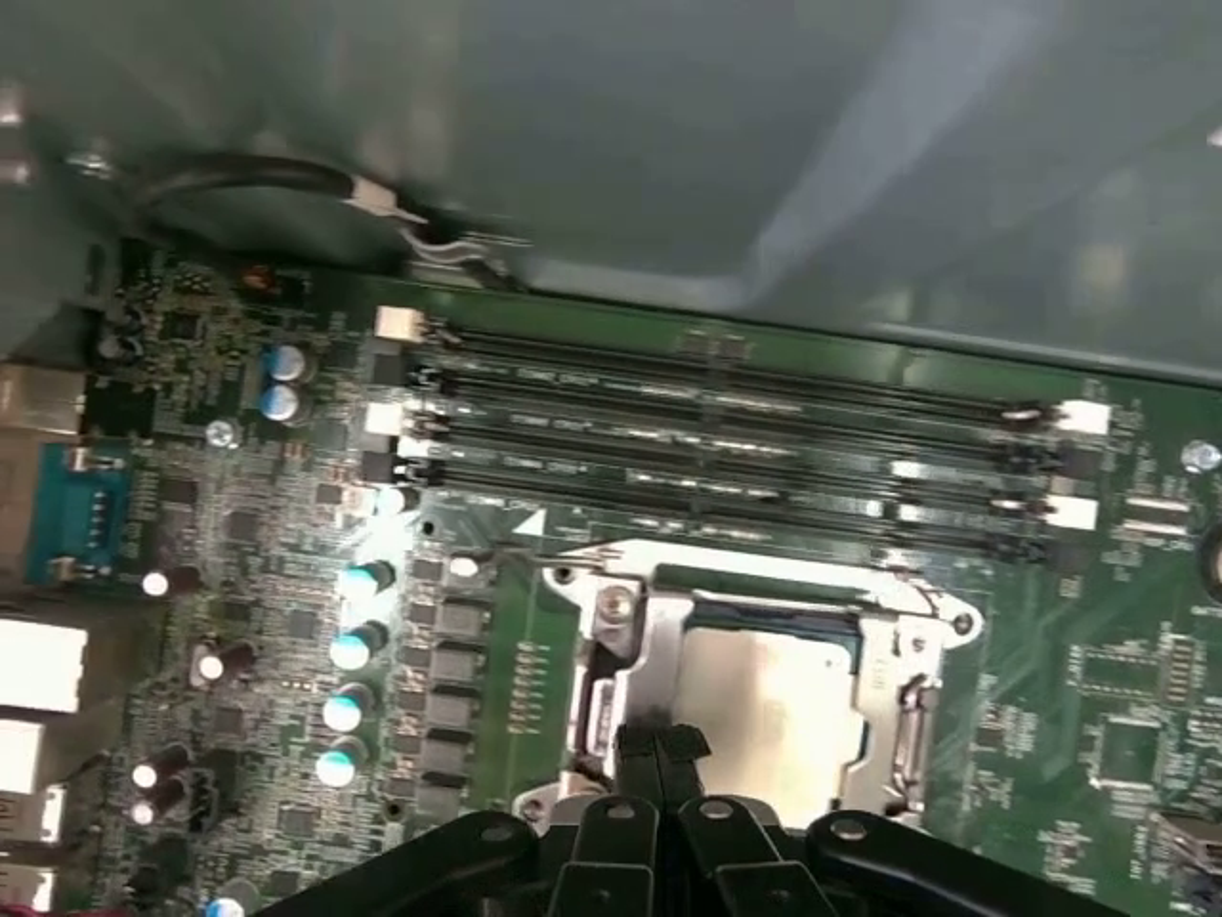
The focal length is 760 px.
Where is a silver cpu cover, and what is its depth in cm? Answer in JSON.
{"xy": [808, 696], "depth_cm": 16.9}
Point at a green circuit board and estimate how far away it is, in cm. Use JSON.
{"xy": [1079, 715], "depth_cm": 17.9}
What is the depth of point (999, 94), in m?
0.072
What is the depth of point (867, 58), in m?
0.074
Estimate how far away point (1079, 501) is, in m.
0.160
